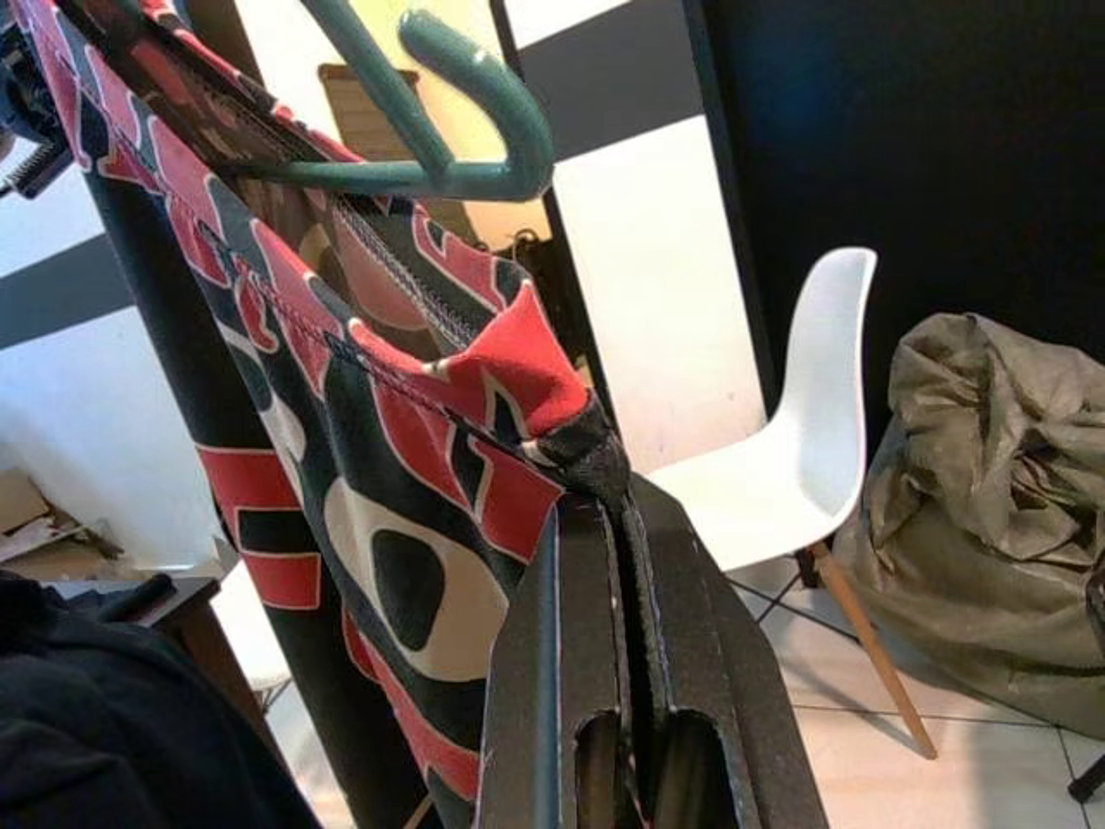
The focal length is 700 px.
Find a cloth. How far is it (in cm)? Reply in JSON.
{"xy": [972, 544], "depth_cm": 97.3}
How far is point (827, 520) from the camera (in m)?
0.917
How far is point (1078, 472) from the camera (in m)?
0.897
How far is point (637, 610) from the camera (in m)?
0.079
